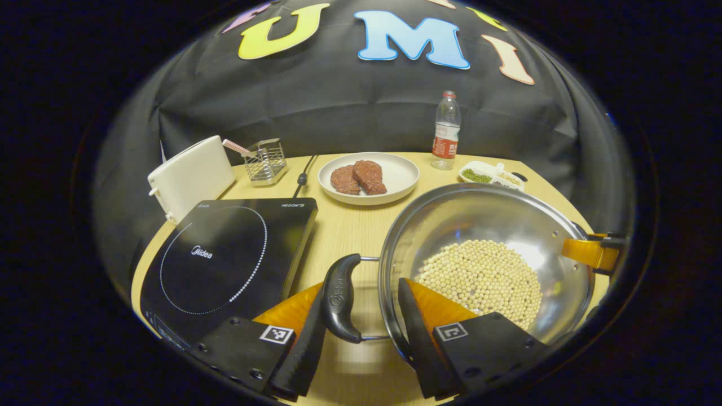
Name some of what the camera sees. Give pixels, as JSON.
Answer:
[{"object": "black glass induction cooktop", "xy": [225, 254]}]

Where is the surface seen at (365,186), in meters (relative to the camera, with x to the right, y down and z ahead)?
(0.011, -0.041, 0.341)

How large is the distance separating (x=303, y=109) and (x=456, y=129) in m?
0.426

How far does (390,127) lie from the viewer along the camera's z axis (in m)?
0.476

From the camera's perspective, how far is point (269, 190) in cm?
39.8

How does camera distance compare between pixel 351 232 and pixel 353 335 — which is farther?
pixel 351 232

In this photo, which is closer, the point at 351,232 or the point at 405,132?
the point at 351,232

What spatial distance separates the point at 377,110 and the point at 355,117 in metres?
0.069

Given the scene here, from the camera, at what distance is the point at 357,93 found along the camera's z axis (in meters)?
0.421

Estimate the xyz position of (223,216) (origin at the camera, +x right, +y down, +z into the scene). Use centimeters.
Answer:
(-21.7, 2.0, 22.6)

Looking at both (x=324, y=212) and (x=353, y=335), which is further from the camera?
(x=324, y=212)

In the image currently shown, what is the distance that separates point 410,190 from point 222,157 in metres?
0.500

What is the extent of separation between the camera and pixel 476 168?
1.232ft

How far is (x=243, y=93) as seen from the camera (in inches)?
14.94

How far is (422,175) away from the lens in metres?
0.398

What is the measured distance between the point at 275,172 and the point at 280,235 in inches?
11.42

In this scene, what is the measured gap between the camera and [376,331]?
14.8 centimetres

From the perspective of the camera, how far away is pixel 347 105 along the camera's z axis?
44.7 cm
